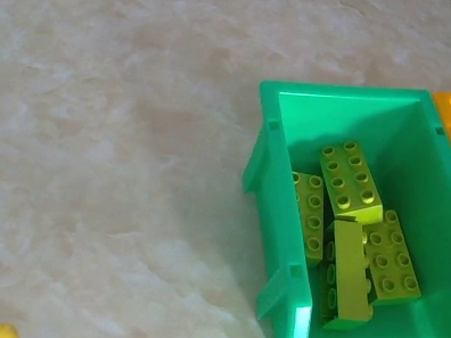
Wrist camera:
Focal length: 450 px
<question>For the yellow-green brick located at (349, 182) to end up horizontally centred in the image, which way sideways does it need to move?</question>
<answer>left</answer>
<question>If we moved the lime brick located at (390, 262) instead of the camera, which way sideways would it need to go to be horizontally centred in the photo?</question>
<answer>left</answer>
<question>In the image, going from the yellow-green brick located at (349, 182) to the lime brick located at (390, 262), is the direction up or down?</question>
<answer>down</answer>
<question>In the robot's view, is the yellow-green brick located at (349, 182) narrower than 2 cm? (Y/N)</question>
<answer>N</answer>
